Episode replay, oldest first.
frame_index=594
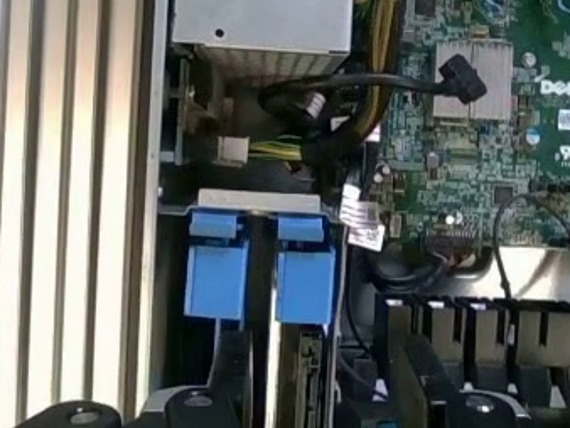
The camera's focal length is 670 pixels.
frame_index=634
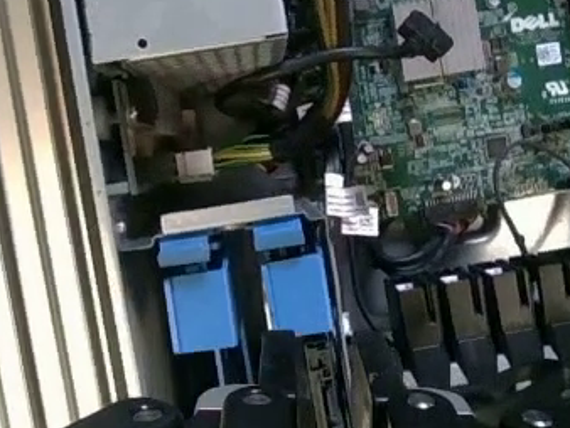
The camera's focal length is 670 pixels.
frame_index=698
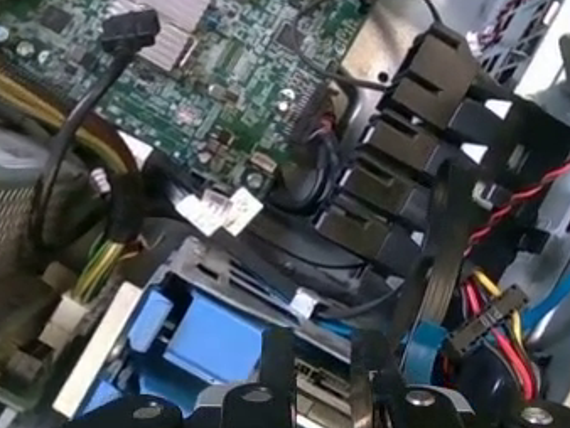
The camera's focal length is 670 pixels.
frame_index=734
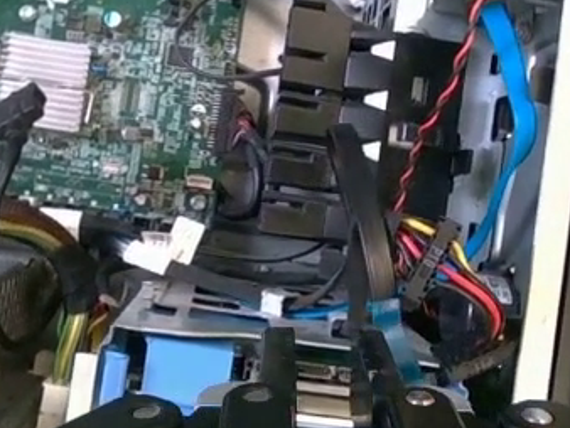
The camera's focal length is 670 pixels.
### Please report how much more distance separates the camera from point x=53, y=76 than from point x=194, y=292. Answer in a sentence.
Point x=53, y=76 is farther from the camera than point x=194, y=292 by 0.052 m.

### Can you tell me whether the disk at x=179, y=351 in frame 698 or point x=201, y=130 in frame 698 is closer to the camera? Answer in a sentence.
For the disk at x=179, y=351 in frame 698 versus point x=201, y=130 in frame 698, closer to the camera is the disk at x=179, y=351 in frame 698.

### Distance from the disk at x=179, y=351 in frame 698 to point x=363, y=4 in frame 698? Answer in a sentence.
The segment joining point x=363, y=4 in frame 698 and the disk at x=179, y=351 in frame 698 has a length of 0.208 m.

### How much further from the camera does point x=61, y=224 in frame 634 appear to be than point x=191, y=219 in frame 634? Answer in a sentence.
With point x=191, y=219 in frame 634 set to zero depth, point x=61, y=224 in frame 634 sits at 0.156 m.

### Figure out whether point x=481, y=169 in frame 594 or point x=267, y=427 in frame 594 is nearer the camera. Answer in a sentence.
Between point x=267, y=427 in frame 594 and point x=481, y=169 in frame 594, the lens is nearest to point x=267, y=427 in frame 594.

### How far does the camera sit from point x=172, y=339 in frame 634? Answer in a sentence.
From the look of it, point x=172, y=339 in frame 634 is 0.222 m from the camera.

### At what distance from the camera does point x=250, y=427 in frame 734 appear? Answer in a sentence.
The distance from the camera to point x=250, y=427 in frame 734 is 0.100 m.

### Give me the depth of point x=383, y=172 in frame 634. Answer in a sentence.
In camera coordinates, point x=383, y=172 in frame 634 has a depth of 0.363 m.

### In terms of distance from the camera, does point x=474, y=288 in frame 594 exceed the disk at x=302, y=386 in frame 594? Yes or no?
Yes

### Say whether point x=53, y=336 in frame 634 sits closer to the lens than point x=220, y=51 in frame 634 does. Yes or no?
No

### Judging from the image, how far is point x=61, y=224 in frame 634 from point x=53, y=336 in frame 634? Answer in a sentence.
As the crow flies, point x=61, y=224 in frame 634 to point x=53, y=336 in frame 634 is 0.065 m.

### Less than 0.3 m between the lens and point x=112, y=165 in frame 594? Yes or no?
No

